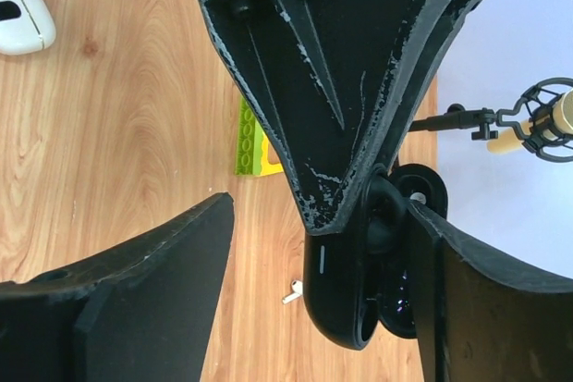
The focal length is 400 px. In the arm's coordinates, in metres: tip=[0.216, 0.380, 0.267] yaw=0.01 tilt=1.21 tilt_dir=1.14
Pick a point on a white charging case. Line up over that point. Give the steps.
White charging case: at (9, 16)
Spot straight below the gripper: (314, 205)
Gap right in the image ≈ -0.066 m
Gap up in the image ≈ 0.131 m
Image right, in the arm's axes = (cos(yaw), sin(yaw)) = (cos(0.01), sin(0.01)) = (1.000, 0.010)
Image up, in the arm's axes = (-sin(yaw), cos(yaw)) = (-0.010, 1.000)
Move = gap right × image right + gap up × image up = -0.066 × (1.000, 0.010) + 0.131 × (-0.010, 1.000) = (-0.067, 0.130) m
New position = tip + move = (0.216, 0.380) + (-0.067, 0.130) = (0.149, 0.510) m
Length of the move = √((-0.067)² + 0.130²) = 0.146 m
Already lined up (within 0.02 m)? 0.146 ≥ 0.02, so no
